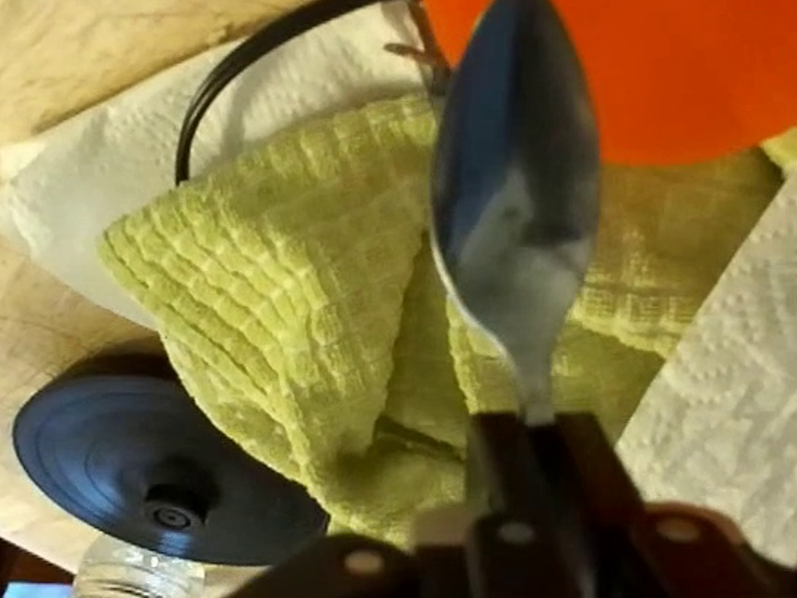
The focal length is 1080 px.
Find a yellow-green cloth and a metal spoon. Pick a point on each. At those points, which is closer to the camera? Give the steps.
Yellow-green cloth: at (269, 259), depth ≈ 30.0 cm
Metal spoon: at (519, 156), depth ≈ 15.0 cm
Compare the depths: 15.0 < 30.0
Closer: metal spoon
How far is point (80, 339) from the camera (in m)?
0.423
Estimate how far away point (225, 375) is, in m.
0.336
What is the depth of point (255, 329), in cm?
32.4
